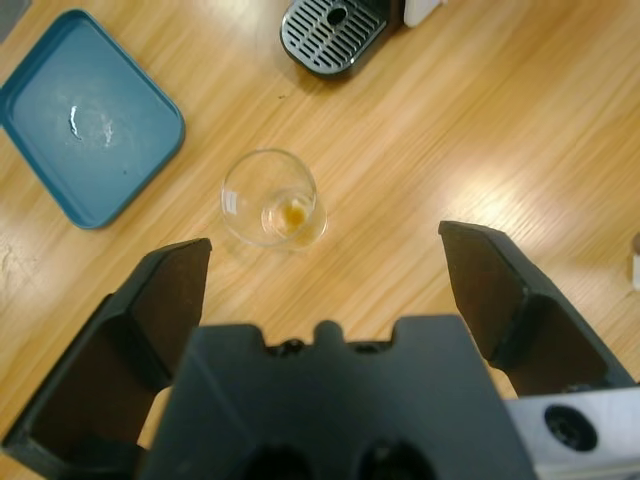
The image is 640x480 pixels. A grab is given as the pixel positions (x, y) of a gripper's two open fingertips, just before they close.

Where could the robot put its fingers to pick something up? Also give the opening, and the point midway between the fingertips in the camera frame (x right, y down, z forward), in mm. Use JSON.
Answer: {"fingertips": [[264, 250], [288, 143]], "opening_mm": 89, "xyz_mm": [-41, -51, 244]}

